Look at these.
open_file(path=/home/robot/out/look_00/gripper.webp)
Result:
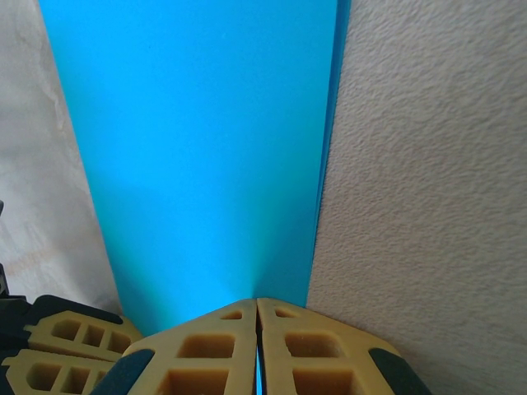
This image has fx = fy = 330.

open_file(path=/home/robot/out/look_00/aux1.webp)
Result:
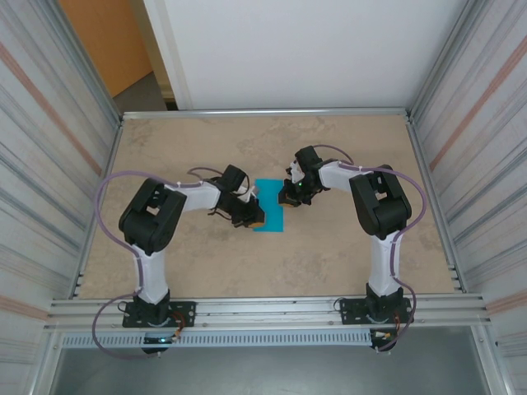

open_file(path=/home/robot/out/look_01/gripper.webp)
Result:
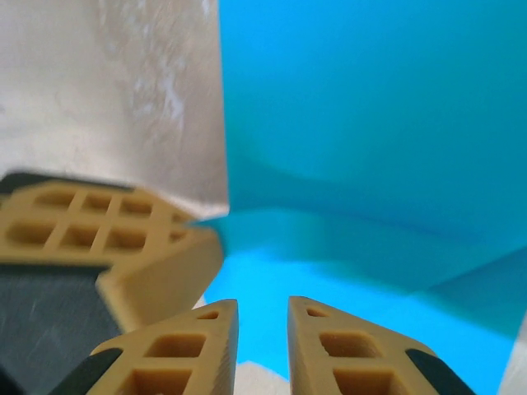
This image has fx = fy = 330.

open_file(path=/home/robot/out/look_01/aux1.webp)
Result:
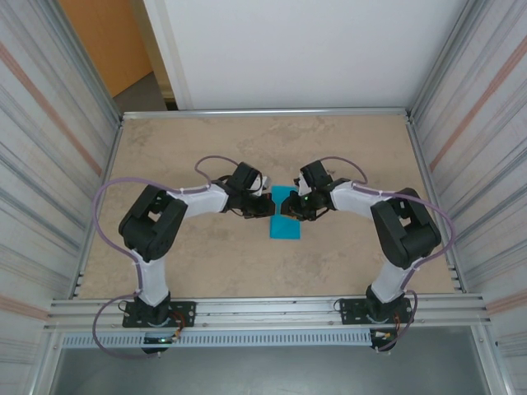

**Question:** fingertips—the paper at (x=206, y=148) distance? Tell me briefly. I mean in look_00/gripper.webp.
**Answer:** Roughly 4.9 centimetres.

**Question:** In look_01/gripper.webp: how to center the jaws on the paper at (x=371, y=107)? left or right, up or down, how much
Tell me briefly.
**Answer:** Jog 2.9 centimetres right and 5.4 centimetres up.

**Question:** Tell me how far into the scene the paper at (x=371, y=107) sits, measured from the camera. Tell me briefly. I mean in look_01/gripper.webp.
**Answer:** The camera is 8.8 centimetres from the paper at (x=371, y=107).

